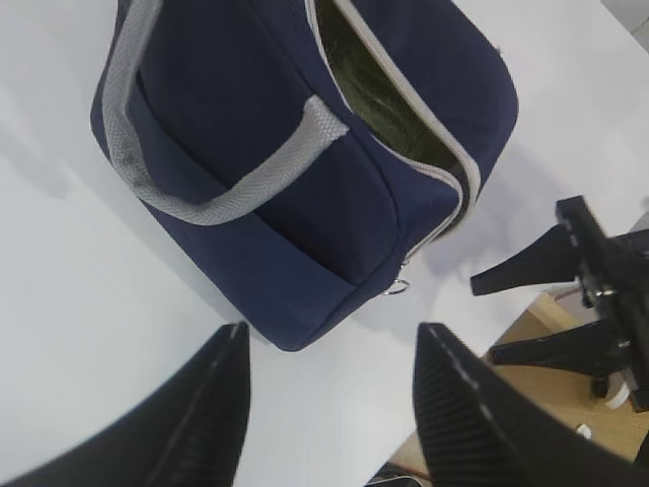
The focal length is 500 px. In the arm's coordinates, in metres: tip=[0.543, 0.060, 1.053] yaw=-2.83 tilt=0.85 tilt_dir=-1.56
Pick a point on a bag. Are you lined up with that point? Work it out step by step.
Bag: pixel (305, 203)
Where the gripper would land if it went straight down: (205, 422)
Offset right in the picture: about 0.015 m
Offset up in the picture: about 0.085 m
Picture right, in the arm's axes = (cos(yaw), sin(yaw)) = (cos(-2.83), sin(-2.83)) = (-0.952, -0.307)
Picture up, in the arm's axes = (-sin(yaw), cos(yaw)) = (0.307, -0.952)
Move = offset right * picture right + offset up * picture up = 0.015 * (-0.952, -0.307) + 0.085 * (0.307, -0.952) = (0.012, -0.086) m
New position = tip + move = (0.543, 0.060) + (0.012, -0.086) = (0.555, -0.026) m
Length of the move = sqrt(0.012^2 + (-0.086)^2) = 0.087 m
Lined up (within 0.02 m)? 0.087 >= 0.02, so no
